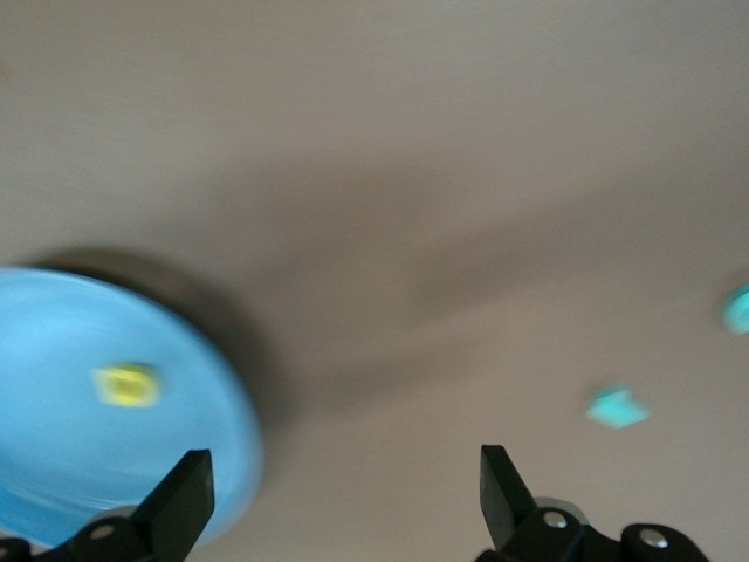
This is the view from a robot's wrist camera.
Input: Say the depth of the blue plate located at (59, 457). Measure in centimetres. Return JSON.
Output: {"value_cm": 28.7}
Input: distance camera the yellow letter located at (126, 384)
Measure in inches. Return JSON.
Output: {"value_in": 10.2}
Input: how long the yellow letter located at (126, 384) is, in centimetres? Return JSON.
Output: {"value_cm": 3.7}
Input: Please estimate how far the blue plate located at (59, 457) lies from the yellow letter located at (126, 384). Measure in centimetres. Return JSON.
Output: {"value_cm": 8.4}
